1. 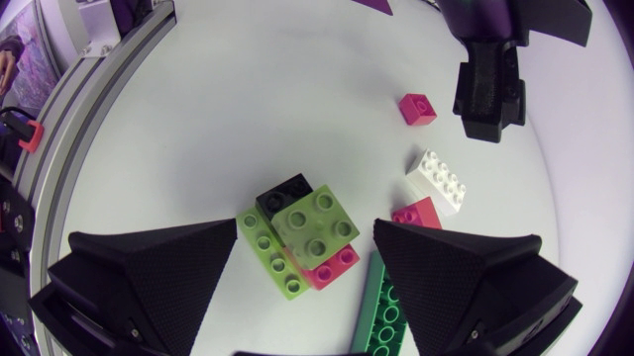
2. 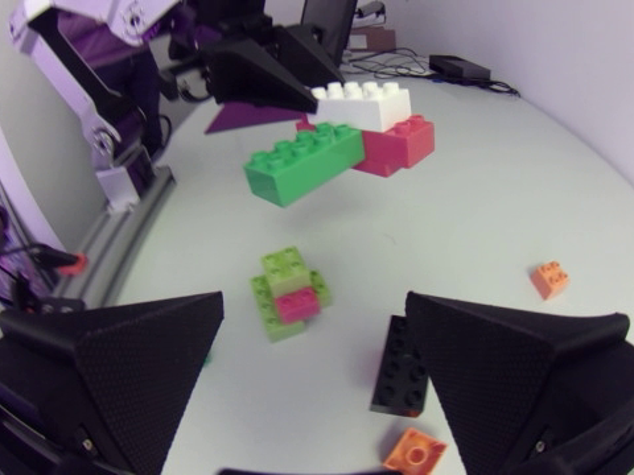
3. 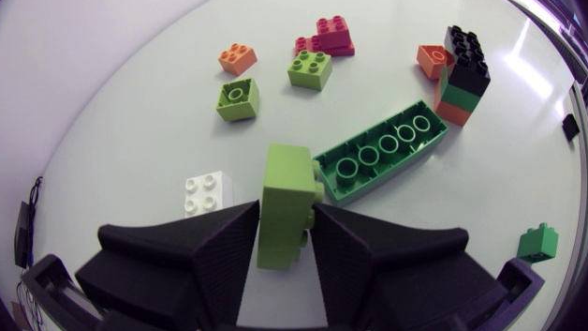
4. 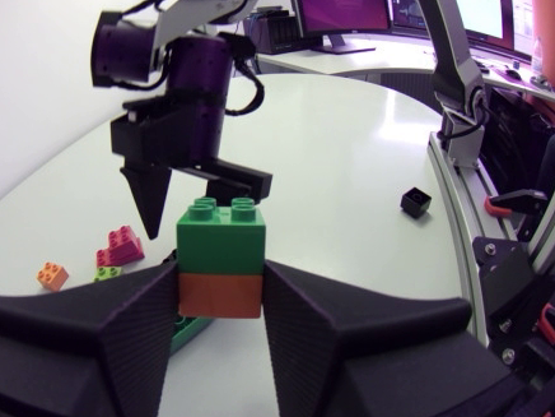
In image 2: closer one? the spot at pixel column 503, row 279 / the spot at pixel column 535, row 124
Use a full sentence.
In the depth comparison of the spot at pixel column 503, row 279 and the spot at pixel column 535, row 124, the closer one is the spot at pixel column 503, row 279.
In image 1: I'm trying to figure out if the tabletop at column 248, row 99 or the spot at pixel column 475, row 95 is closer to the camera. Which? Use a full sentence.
Looking at the tabletop at column 248, row 99 and the spot at pixel column 475, row 95, the camera sits closer to the spot at pixel column 475, row 95.
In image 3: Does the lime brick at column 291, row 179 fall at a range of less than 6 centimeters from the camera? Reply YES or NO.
NO
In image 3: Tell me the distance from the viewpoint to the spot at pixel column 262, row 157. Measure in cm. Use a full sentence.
The distance between the lens and the spot at pixel column 262, row 157 is 16.4 centimeters.
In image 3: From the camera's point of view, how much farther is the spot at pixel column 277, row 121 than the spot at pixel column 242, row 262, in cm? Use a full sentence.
The range offset of the spot at pixel column 277, row 121 beyond the spot at pixel column 242, row 262 is 9.4 centimeters.
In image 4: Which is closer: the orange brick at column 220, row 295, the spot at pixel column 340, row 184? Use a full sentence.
Of the orange brick at column 220, row 295 and the spot at pixel column 340, row 184, the one in front from the camera's view is the orange brick at column 220, row 295.
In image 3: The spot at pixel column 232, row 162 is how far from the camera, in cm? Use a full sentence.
The spot at pixel column 232, row 162 appears at a camera distance of 16.7 centimeters.
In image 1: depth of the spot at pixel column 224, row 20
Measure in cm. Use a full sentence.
The spot at pixel column 224, row 20 sits 23.8 centimeters from the camera.
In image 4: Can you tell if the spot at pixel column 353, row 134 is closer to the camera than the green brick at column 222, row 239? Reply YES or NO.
NO
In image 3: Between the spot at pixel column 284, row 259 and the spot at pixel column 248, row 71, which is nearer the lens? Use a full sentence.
Between the spot at pixel column 248, row 71 and the spot at pixel column 284, row 259, the one closer to the camera is the spot at pixel column 284, row 259.
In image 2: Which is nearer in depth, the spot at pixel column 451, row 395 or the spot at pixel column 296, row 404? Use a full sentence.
Between the spot at pixel column 451, row 395 and the spot at pixel column 296, row 404, the one closer to the camera is the spot at pixel column 451, row 395.
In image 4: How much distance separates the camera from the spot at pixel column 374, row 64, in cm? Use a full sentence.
In camera coordinates, the spot at pixel column 374, row 64 has a depth of 106.5 centimeters.
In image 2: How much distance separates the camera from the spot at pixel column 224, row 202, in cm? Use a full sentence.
Looking through the camera, the spot at pixel column 224, row 202 is about 40.8 centimeters away.
